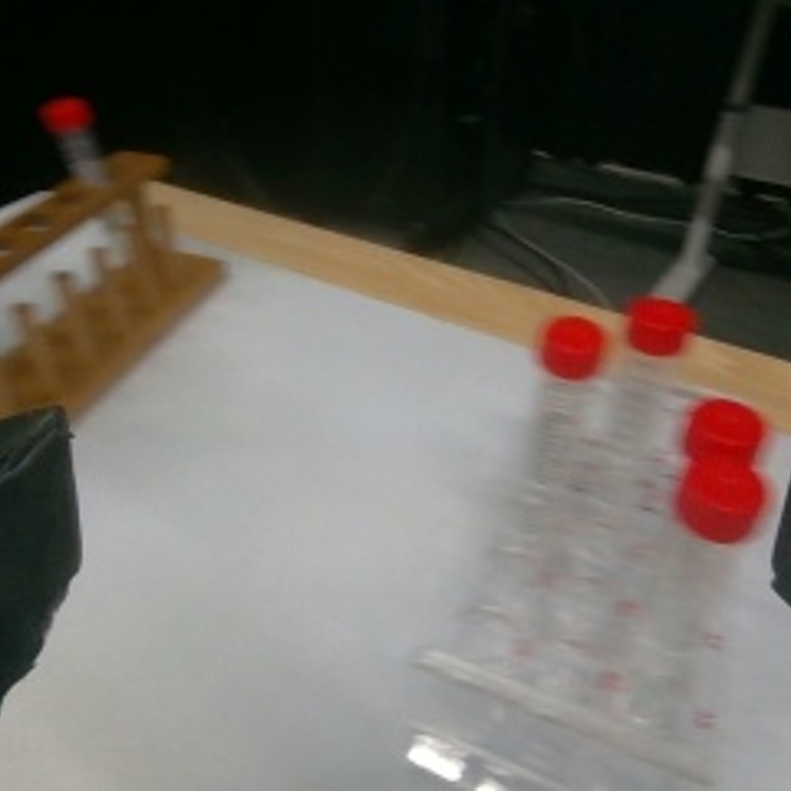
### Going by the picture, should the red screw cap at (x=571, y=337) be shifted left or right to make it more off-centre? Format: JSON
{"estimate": "right"}

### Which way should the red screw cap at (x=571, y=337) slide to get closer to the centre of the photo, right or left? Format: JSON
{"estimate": "left"}

